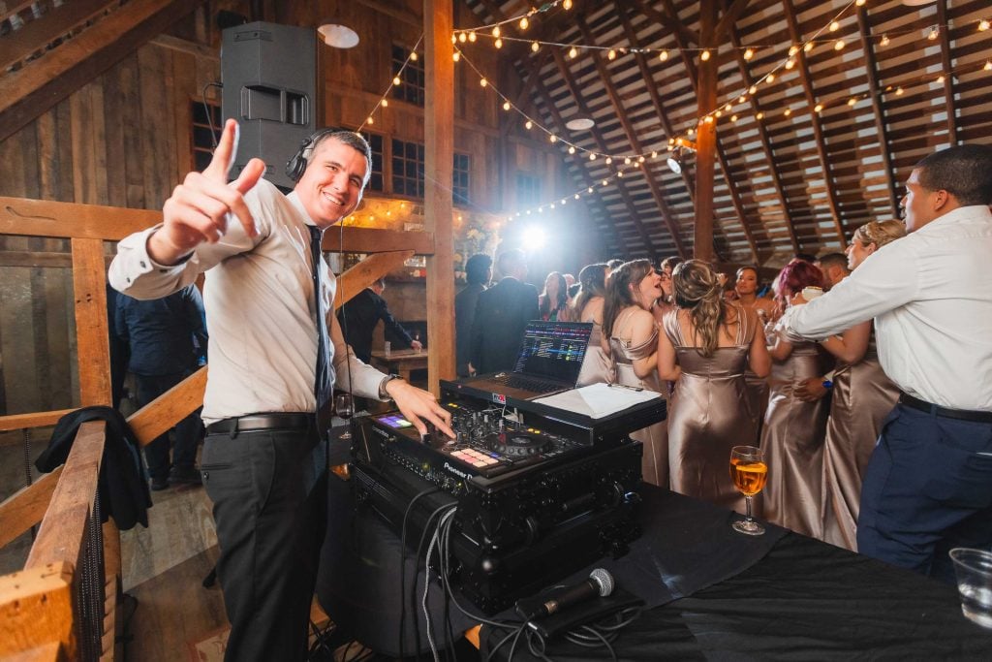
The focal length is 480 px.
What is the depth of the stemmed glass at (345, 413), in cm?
234.4
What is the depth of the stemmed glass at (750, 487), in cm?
126.3
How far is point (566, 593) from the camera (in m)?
0.91
